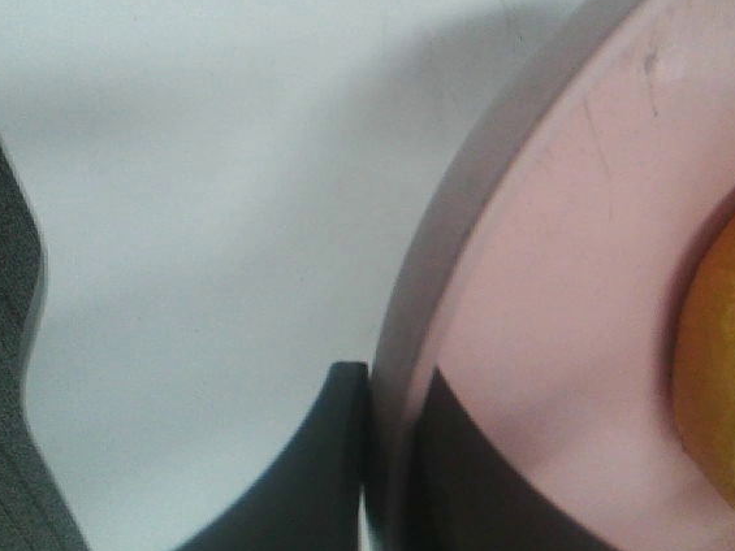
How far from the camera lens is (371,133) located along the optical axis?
218 millimetres

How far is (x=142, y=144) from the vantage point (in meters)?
0.184

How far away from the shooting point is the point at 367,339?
25.3cm

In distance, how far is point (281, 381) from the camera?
23.9 cm

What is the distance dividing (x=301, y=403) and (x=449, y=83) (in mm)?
129

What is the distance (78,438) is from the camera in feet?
0.689

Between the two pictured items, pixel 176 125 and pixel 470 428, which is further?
pixel 176 125

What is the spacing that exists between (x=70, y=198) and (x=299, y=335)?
0.090 metres

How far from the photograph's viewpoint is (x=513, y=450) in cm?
12.3

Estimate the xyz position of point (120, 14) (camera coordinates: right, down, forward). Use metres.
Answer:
(-0.065, -0.068, 0.169)

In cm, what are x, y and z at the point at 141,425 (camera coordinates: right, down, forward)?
(-7.4, 4.9, 21.8)

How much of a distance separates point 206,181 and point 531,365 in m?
0.120

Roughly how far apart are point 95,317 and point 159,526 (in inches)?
3.38

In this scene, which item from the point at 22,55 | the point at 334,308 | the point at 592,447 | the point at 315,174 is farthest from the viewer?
the point at 334,308

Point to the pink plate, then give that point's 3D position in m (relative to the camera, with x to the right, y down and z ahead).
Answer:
[549,280], at (0.032, 0.001, 0.112)

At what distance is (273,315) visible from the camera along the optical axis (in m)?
0.227

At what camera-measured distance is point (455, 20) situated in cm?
21.7

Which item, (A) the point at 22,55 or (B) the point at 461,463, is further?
(A) the point at 22,55
